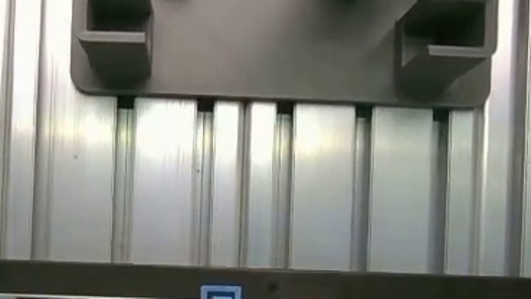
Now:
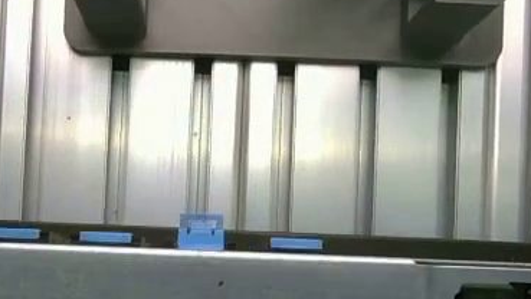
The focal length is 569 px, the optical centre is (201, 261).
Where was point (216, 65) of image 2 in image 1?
[218, 104]
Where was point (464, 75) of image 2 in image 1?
[454, 114]
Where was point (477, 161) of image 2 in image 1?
[466, 197]
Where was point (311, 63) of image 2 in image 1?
[309, 104]
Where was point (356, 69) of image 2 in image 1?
[352, 108]
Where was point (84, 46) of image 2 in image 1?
[90, 87]
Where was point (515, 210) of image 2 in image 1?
[502, 243]
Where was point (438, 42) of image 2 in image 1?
[430, 86]
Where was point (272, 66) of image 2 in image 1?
[272, 106]
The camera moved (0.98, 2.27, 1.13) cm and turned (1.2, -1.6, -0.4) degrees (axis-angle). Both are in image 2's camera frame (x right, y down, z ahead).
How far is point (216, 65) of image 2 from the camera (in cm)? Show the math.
Match in image 1: (218, 104)
Lens distortion: small
Without the rotation = (218, 104) rotated by (-1.2, 1.6, 0.4) degrees = (235, 117)
Parallax in y = 117 - 65 = 52 px
Pixels from centre = 117 - 261 = -144 px
Depth = (focal length * move down - pixels from centre * move ahead) / parallax = (569 * 2.27 - (-144) * 1.13) / 52 = (1291.63 - (-162.72)) / 52 = 1454.35 / 52 = 28.0 cm
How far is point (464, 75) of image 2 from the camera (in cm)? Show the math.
Match in image 1: (454, 114)
Lens distortion: small
Without the rotation = (454, 114) rotated by (-1.2, 1.6, 0.4) degrees = (473, 127)
Parallax in y = 127 - 75 = 52 px
Pixels from centre = 127 - 261 = -134 px
Depth = (focal length * move down - pixels from centre * move ahead) / parallax = (569 * 2.27 - (-134) * 1.13) / 52 = (1291.63 - (-151.42)) / 52 = 1443.05 / 52 = 27.8 cm
